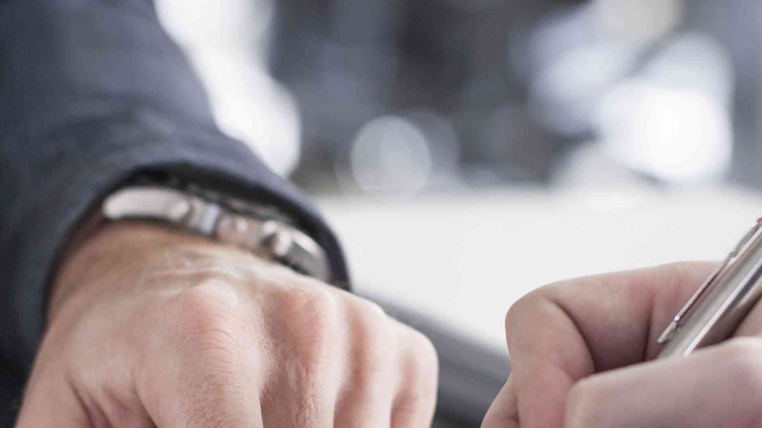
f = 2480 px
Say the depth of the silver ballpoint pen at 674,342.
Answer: About 21.4in.
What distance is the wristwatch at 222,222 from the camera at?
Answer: Roughly 27.0in.
